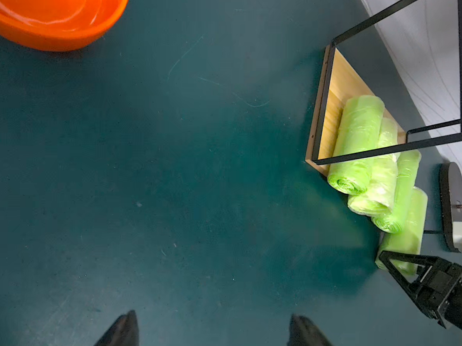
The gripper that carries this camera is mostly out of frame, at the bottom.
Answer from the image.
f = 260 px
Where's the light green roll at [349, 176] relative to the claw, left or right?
Right
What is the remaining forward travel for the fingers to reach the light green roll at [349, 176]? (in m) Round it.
0.25 meters
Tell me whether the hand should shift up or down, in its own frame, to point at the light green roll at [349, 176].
Down
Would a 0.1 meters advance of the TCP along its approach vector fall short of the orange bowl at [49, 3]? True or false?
True
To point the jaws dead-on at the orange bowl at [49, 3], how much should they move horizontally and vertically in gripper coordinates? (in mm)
119 millimeters to the left / 112 millimeters up
